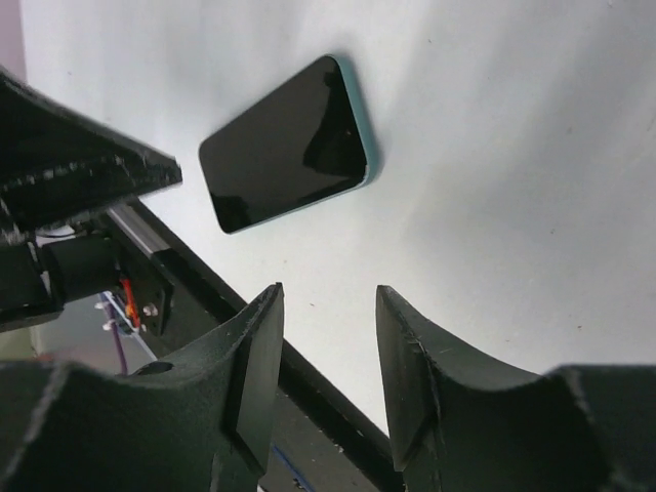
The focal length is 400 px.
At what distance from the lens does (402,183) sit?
8.04 inches

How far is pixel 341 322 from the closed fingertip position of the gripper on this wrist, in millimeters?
108

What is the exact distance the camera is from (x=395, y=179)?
20.6 cm

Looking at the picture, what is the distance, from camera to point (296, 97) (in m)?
0.223

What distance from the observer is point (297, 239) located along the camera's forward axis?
0.261 meters

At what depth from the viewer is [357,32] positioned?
0.659ft

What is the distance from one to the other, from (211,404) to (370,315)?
0.593 ft

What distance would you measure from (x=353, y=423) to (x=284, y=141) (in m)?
0.194

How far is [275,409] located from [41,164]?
0.766ft

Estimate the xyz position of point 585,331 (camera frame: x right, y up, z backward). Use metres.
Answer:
(0.106, -0.035, -0.166)

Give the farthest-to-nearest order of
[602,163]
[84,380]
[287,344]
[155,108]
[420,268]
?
[155,108] > [287,344] > [420,268] > [602,163] > [84,380]

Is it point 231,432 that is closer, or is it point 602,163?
point 231,432

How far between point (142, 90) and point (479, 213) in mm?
300

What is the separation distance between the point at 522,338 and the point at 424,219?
72 millimetres

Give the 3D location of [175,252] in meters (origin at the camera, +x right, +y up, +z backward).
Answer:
(-0.148, -0.004, -0.377)

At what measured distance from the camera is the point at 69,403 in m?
0.034

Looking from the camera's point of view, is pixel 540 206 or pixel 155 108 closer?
pixel 540 206

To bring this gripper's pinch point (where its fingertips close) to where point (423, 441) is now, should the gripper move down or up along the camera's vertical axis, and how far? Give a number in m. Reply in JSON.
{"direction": "down", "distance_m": 0.018}

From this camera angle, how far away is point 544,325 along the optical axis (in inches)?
6.91

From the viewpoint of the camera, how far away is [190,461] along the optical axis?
0.198 feet

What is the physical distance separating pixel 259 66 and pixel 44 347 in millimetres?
777

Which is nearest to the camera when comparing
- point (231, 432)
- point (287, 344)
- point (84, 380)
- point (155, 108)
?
point (84, 380)

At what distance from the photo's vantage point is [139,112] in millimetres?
348

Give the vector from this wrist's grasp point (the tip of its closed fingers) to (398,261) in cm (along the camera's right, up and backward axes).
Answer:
(3.7, 1.0, -6.7)

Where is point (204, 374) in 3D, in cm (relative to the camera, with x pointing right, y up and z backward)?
(-2.2, -2.2, -7.0)

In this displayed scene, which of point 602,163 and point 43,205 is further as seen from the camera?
point 43,205

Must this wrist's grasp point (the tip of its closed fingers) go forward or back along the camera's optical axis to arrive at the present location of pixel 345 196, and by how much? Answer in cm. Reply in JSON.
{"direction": "forward", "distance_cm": 7.9}
